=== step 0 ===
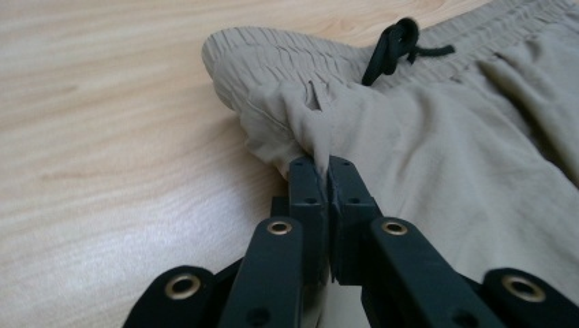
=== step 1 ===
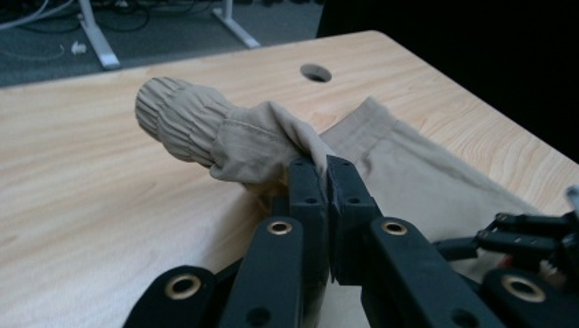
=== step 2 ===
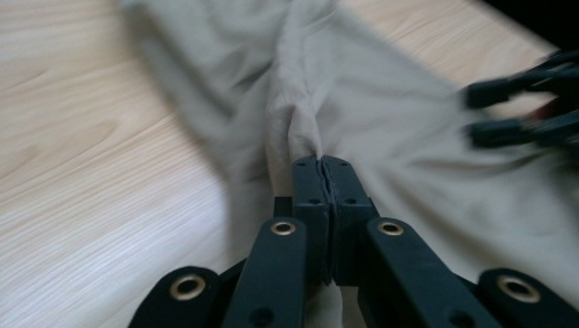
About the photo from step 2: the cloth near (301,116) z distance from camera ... 16.0 cm
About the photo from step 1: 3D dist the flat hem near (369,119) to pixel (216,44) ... 151.8 cm
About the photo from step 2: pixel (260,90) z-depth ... 20.8 cm
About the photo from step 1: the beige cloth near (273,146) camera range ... 14.2 cm
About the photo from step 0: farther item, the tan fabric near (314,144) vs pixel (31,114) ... pixel (31,114)
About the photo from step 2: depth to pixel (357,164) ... 20.8 cm
